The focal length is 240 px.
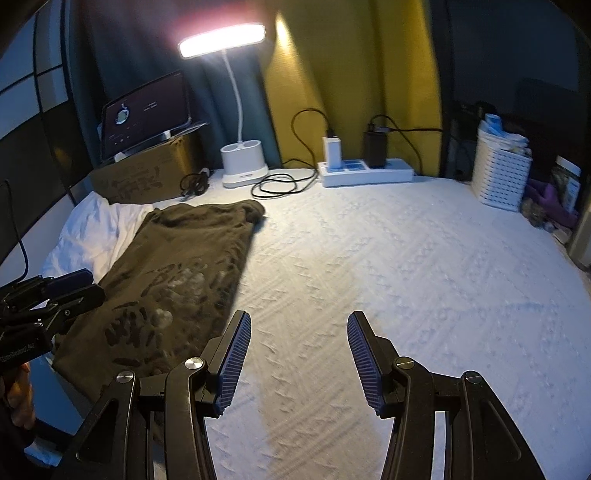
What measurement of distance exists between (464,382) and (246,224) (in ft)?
1.030

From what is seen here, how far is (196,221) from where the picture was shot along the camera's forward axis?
366mm

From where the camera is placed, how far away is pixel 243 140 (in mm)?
515

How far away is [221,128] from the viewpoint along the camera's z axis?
50.1 cm

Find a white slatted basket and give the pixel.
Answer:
[499, 171]

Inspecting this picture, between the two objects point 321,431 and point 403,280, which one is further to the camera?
point 403,280

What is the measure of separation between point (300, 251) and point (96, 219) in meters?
0.420

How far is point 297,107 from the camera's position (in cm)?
42.1

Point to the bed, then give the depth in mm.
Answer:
(398, 271), 261 mm

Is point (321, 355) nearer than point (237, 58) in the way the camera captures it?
Yes

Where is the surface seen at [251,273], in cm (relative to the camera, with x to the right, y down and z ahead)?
(-5.4, 4.1, 29.0)

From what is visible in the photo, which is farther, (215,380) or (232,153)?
(232,153)

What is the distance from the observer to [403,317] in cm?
21.2

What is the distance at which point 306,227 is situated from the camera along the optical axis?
0.352 m

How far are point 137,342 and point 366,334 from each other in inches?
8.96

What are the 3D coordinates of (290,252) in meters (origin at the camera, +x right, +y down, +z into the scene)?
(-0.007, 0.017, 0.312)

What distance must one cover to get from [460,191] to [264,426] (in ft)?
1.627

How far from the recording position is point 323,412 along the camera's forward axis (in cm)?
15.4

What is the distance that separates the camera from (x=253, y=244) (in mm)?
335
